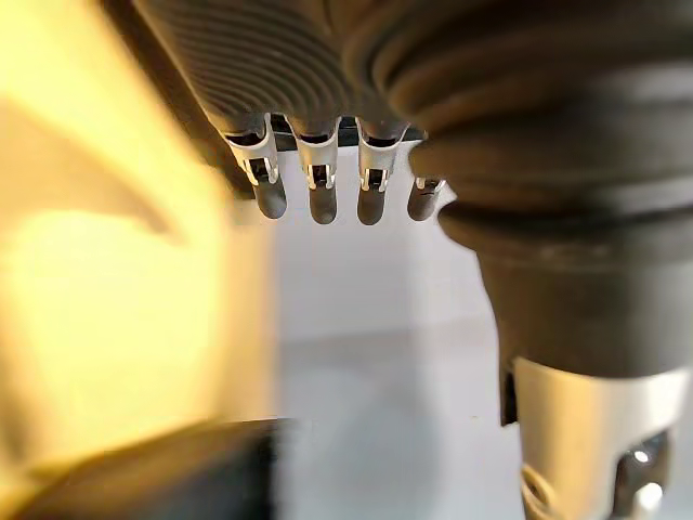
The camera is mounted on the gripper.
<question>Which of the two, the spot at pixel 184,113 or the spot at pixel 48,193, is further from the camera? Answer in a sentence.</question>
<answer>That would be the spot at pixel 184,113.</answer>
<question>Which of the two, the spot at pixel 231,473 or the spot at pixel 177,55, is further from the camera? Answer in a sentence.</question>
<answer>That would be the spot at pixel 231,473.</answer>
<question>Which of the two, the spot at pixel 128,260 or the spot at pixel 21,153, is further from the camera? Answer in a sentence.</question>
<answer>That would be the spot at pixel 128,260.</answer>
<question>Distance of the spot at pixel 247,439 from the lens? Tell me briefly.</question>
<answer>Around 16.4cm.</answer>
